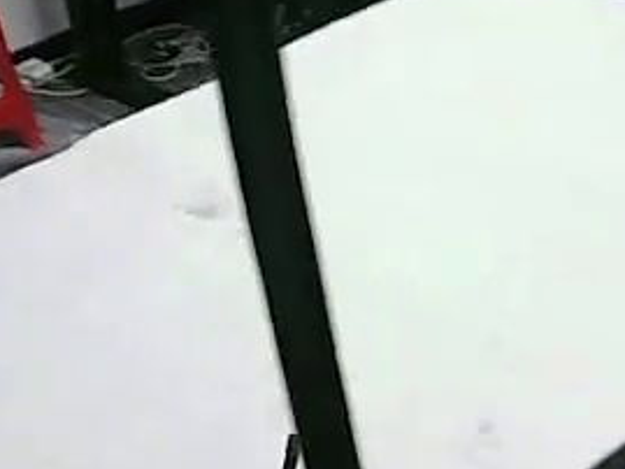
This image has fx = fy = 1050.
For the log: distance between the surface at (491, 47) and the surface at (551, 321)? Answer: ~8.6 inches
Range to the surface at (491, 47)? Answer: ~22.8 inches
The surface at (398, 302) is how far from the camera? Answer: ~16.4 inches
